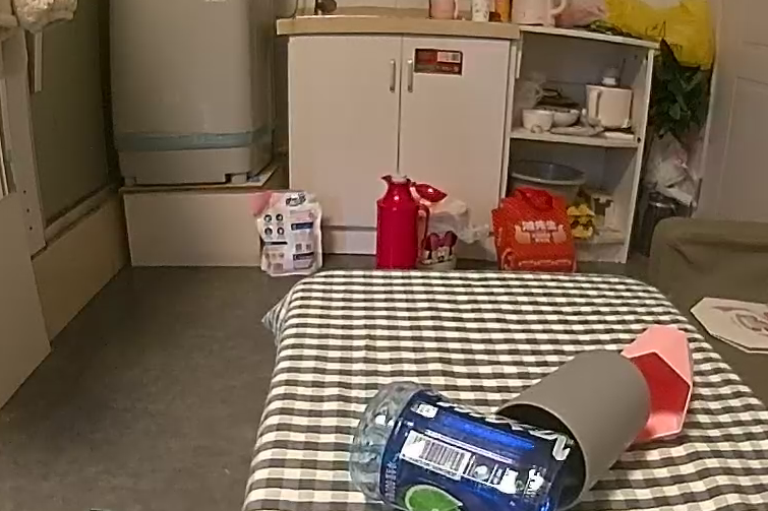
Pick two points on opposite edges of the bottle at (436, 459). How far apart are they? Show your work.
Actual size ≈ 11.7 cm
Opposite edges: (355, 431), (560, 503)
Apparent size = sqrt((560 - 355)^2 + (503 - 431)^2) = 217 px
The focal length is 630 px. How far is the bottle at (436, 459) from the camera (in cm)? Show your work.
Distance from the camera = focal length * actual size / apparent size = 630 * 11.7 / 217 = 34.0 cm
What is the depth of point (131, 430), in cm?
124.1
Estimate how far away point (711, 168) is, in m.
2.078
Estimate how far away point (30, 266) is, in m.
1.390
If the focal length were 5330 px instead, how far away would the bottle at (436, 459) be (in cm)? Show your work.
Distance from the camera = focal length * actual size / apparent size = 5330 * 11.7 / 217 = 287.4 cm
